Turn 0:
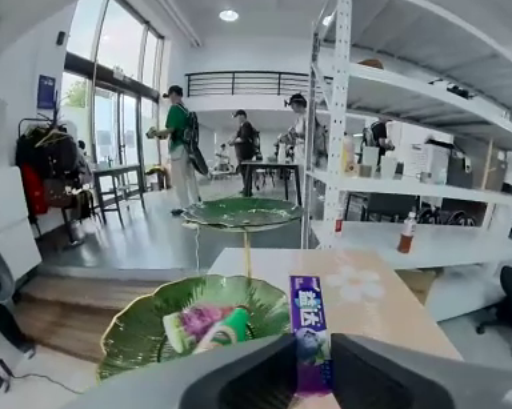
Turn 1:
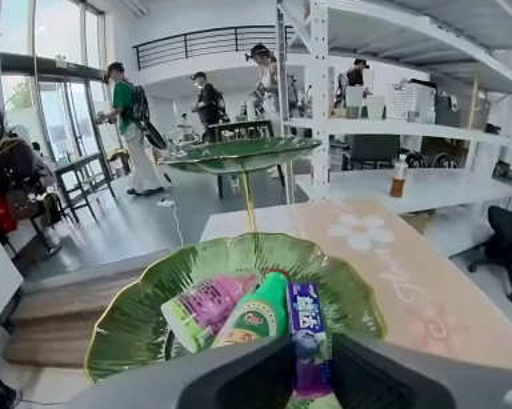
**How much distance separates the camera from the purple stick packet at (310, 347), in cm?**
9.0 centimetres

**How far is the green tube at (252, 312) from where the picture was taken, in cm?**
10.7 centimetres

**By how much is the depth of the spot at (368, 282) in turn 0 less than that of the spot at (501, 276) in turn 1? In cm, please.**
27.9 centimetres

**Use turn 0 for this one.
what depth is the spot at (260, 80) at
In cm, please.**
614.9 centimetres

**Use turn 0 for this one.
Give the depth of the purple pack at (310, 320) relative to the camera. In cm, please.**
10.3 centimetres

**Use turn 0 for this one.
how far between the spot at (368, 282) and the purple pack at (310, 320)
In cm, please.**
49.9 centimetres

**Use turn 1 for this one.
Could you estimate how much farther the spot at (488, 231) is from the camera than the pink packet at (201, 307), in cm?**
93.0 centimetres

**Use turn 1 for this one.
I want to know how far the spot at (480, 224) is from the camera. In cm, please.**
115.3 centimetres

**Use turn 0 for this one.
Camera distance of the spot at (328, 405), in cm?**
19.7 centimetres

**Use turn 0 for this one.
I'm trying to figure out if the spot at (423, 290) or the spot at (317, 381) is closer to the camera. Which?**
the spot at (317, 381)

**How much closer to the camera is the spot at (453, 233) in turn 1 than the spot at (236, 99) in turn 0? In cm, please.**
520.0 centimetres

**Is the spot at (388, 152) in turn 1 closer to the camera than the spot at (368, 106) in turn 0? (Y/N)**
N

